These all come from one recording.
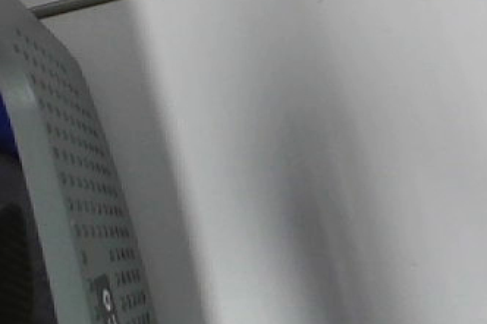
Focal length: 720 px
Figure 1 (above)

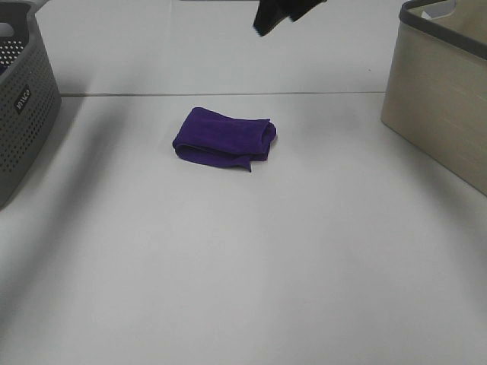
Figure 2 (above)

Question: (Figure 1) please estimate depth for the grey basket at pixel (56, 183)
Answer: 20cm

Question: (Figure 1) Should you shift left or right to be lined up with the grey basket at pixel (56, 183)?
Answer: left

